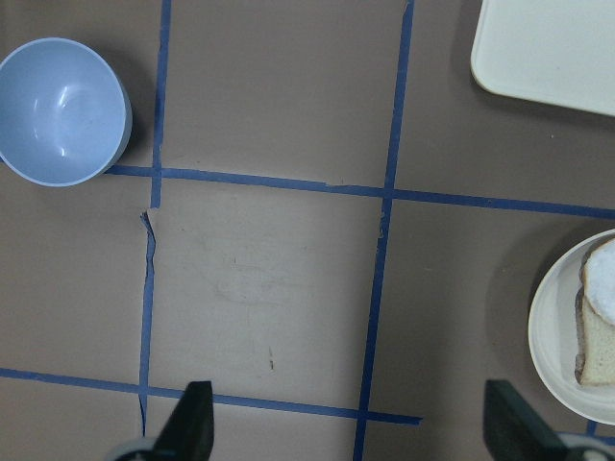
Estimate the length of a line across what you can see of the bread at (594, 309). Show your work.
True size ≈ 13.9 cm
Edge pixels: (594, 248), (594, 385)
Size in pixels = 385 − 248 = 137 px
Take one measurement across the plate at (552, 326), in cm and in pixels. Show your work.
True size ≈ 16.0 cm
Edge pixels: (571, 249), (571, 409)
Size in pixels = 409 − 249 = 160 px
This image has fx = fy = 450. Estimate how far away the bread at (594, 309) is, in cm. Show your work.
Distance = focal length × true size ÷ size in pixels = 450 × 13.9 ÷ 137 = 45.7 cm
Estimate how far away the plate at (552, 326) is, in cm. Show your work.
Distance = focal length × true size ÷ size in pixels = 450 × 16.0 ÷ 160 = 45.0 cm
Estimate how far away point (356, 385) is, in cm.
47.8
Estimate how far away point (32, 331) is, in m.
0.49
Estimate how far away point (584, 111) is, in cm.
43.8
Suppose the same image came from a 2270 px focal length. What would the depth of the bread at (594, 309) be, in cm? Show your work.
Distance = focal length × true size ÷ size in pixels = 2270 × 13.9 ÷ 137 = 230.3 cm
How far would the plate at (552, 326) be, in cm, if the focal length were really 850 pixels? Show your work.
Distance = focal length × true size ÷ size in pixels = 850 × 16.0 ÷ 160 = 85.0 cm
